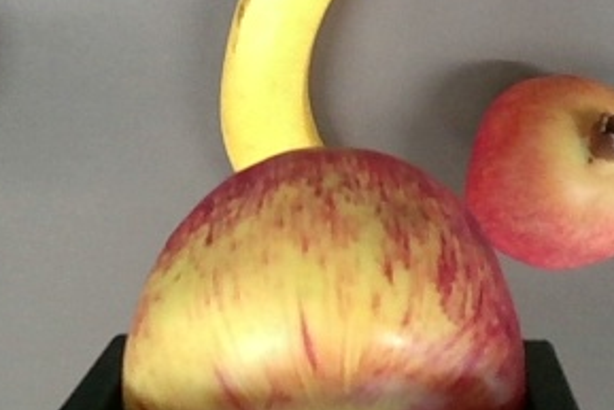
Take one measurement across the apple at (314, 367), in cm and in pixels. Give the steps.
Actual size ≈ 6.4 cm
Edge pixels: (124, 367), (523, 367)
Size in pixels = 523 - 124 = 399 px
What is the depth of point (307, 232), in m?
0.13
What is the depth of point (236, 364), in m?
0.12
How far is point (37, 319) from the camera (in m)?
0.40
